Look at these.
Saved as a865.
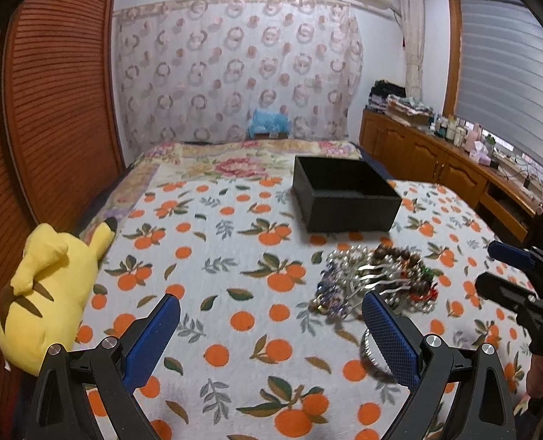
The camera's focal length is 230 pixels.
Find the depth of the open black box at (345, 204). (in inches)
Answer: 10.3
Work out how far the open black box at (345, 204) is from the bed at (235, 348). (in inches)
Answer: 7.8
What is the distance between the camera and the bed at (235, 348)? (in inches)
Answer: 6.5
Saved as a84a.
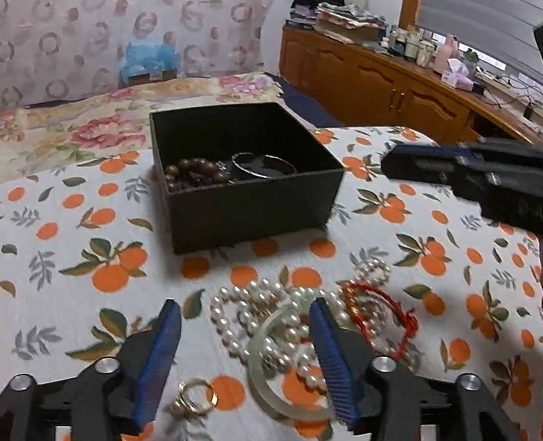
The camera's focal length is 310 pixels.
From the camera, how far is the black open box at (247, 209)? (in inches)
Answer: 8.0
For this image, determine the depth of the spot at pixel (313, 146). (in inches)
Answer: 9.8
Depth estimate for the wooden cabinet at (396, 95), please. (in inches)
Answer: 53.6
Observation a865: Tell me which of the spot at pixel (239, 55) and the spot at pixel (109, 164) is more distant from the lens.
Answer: spot at pixel (239, 55)
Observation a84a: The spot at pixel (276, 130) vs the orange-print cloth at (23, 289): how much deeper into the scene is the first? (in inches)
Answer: 5.5
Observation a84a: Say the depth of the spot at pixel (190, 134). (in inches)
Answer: 10.9
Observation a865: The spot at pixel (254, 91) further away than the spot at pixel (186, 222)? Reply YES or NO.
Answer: YES
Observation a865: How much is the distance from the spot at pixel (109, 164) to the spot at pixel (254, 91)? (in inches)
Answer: 56.5
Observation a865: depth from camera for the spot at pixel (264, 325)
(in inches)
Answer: 7.3
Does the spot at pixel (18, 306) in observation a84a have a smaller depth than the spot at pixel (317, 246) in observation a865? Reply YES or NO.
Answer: YES
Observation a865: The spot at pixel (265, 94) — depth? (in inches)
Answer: 73.8
